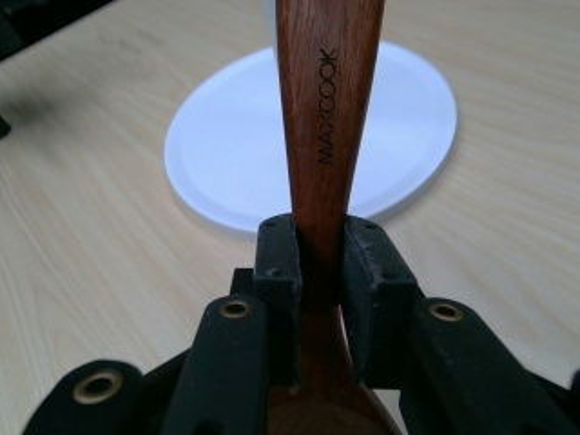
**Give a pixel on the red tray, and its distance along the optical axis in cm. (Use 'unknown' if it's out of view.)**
unknown

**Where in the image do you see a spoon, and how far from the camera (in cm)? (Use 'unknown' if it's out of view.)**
(328, 116), 8 centimetres

